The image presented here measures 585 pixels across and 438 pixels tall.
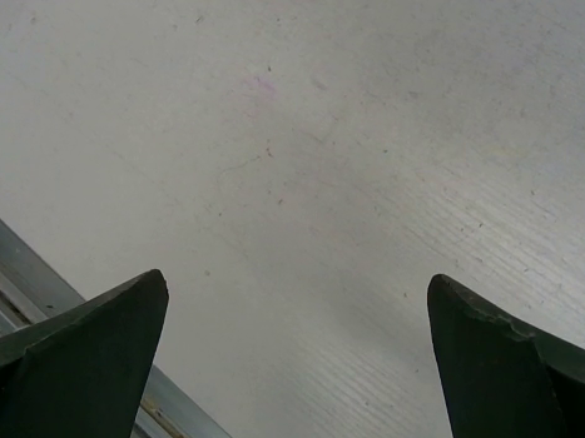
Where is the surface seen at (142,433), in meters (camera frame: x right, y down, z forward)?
(-0.098, 0.141, 0.321)

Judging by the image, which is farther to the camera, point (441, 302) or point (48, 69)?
point (48, 69)

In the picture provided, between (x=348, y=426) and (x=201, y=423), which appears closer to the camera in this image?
(x=348, y=426)

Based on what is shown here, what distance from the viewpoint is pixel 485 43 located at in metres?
0.289

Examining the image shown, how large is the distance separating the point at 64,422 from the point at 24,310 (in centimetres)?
31.1

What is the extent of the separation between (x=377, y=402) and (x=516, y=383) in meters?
0.207

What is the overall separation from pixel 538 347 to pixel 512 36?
0.826 feet

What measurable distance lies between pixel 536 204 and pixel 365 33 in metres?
0.149

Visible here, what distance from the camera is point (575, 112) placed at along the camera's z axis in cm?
26.9

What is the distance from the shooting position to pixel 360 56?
310 millimetres

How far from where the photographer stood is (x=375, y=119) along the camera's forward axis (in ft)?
0.990

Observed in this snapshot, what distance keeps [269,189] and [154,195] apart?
8.2cm

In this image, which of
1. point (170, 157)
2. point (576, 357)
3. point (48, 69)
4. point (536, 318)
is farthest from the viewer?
point (48, 69)

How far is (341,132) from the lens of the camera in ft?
1.006

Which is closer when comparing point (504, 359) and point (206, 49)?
point (504, 359)

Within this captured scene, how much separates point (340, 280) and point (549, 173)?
0.440 feet

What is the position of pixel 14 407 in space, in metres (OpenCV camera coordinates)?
(-0.042, 0.028, 0.075)

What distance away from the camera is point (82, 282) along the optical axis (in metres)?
0.344

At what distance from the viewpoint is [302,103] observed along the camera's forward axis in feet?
1.040

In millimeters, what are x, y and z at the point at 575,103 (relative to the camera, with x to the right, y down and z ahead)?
(160, -66, 270)

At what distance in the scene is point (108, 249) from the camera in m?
0.342

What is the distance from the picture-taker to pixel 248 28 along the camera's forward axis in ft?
1.101

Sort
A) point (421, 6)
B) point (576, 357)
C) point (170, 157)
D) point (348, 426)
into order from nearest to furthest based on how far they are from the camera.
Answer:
point (576, 357) < point (348, 426) < point (421, 6) < point (170, 157)
